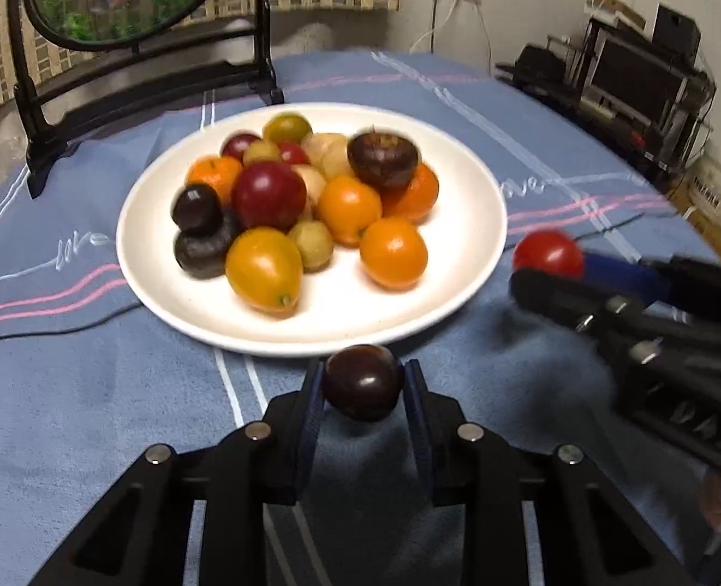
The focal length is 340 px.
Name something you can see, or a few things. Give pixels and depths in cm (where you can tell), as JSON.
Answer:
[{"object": "dark purple fruit", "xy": [363, 382], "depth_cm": 10.4}, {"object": "white plate", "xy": [450, 286]}]

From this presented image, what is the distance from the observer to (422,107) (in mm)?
357

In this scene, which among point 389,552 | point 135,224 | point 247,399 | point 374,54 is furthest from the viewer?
point 374,54

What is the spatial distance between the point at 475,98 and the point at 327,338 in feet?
1.368

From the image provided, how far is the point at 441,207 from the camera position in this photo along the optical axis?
23.0cm

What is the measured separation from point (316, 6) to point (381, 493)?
1110 mm

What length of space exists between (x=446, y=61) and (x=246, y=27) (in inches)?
15.68

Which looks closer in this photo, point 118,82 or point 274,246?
point 274,246

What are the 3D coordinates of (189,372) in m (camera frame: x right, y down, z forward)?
(-0.085, 0.040, 0.147)

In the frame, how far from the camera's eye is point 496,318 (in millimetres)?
180

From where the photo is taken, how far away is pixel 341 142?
203 mm

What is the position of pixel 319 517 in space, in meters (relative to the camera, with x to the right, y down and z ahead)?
(-0.017, 0.091, 0.113)

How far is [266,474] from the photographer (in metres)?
0.067

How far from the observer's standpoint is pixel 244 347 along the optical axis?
0.124m

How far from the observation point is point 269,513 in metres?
0.112

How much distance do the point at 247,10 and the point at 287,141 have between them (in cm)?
84.5

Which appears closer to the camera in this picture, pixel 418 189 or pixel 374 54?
pixel 418 189

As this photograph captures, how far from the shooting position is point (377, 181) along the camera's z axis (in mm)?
177
